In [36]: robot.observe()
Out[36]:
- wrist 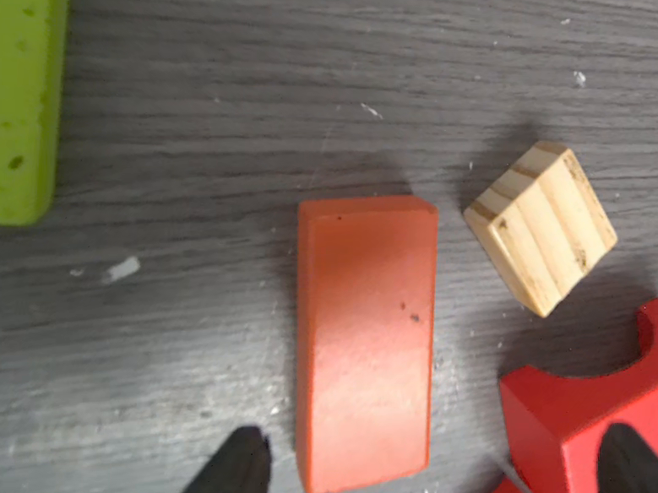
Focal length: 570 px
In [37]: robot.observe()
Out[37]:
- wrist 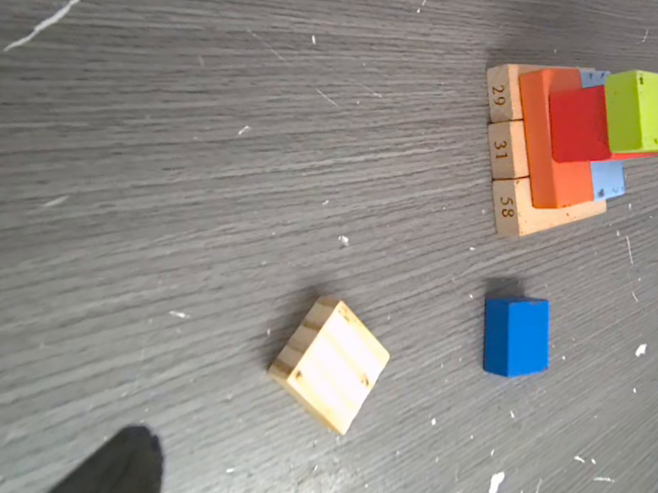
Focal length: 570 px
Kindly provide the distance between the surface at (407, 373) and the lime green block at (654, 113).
About 138 millimetres
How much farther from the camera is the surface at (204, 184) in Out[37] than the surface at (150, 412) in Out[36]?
49 millimetres
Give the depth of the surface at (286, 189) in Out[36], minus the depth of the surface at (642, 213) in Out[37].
-199 millimetres
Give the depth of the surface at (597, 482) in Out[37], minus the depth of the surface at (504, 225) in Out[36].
175 millimetres
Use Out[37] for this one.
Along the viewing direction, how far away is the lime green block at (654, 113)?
About 200 millimetres
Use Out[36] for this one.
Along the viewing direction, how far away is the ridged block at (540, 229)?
About 135 millimetres
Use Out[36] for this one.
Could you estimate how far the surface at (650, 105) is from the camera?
About 150 millimetres
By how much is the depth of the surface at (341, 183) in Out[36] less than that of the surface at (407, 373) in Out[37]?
100 millimetres
